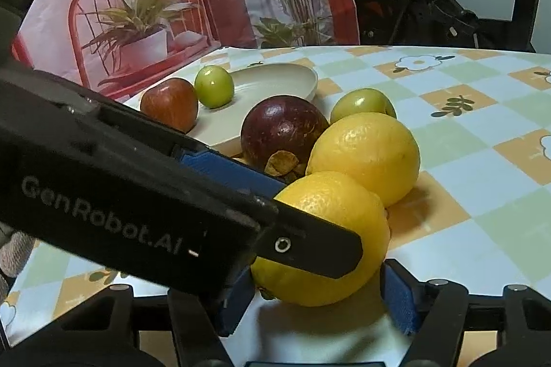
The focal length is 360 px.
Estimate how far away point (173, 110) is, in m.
0.321
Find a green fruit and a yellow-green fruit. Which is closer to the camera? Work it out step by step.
Green fruit: at (365, 100), depth ≈ 23.5 cm
Yellow-green fruit: at (372, 148), depth ≈ 17.8 cm
Depths: 17.8 < 23.5
Closer to the camera: yellow-green fruit
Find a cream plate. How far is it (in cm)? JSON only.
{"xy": [217, 128], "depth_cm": 33.8}
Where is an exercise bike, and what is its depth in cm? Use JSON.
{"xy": [402, 5], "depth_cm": 105.1}
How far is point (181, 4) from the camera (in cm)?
86.5
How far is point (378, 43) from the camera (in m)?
1.246
